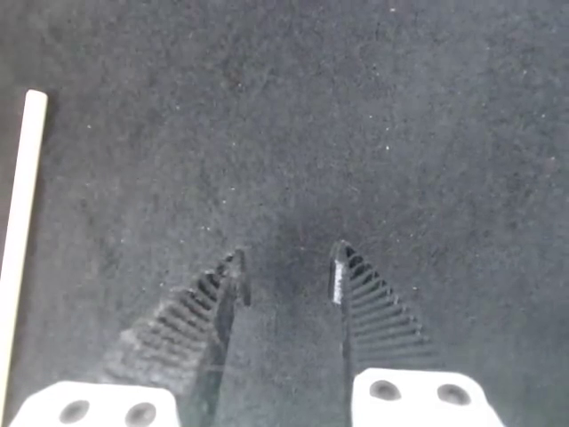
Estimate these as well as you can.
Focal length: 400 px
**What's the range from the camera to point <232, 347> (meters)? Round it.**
It's roughly 0.14 meters from the lens.

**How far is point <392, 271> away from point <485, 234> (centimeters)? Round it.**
Somewhere around 3 centimeters.

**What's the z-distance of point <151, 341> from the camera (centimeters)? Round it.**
Roughly 9 centimeters from the viewpoint.

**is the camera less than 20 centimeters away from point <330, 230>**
yes

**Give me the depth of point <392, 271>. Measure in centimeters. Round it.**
It's 14 centimeters away.

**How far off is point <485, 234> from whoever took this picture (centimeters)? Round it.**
Maybe 14 centimeters.

